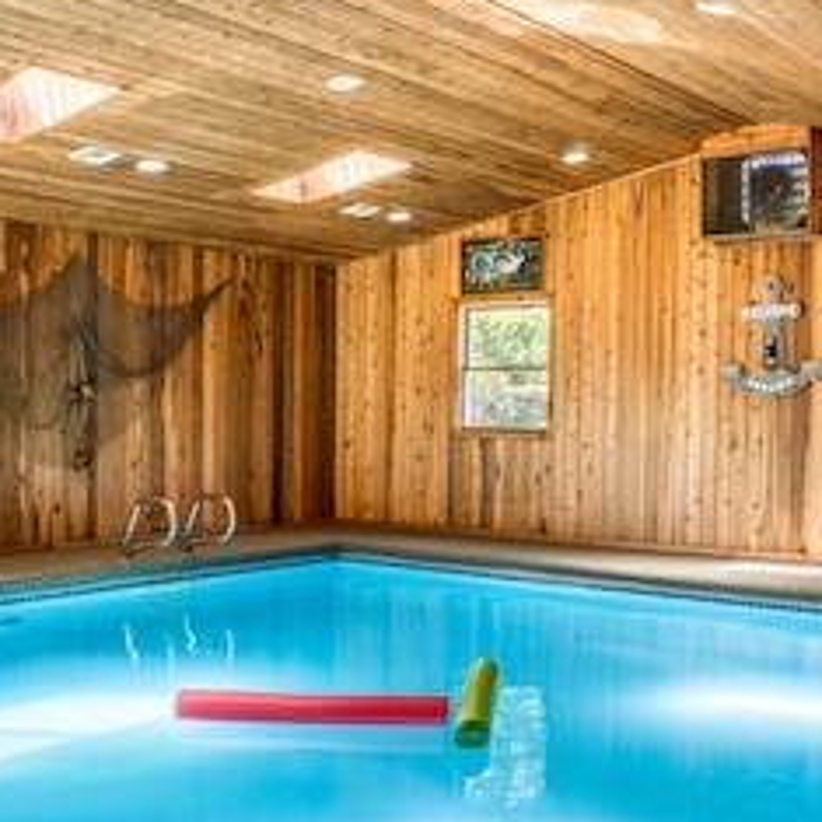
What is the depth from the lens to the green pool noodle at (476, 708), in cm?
531.2
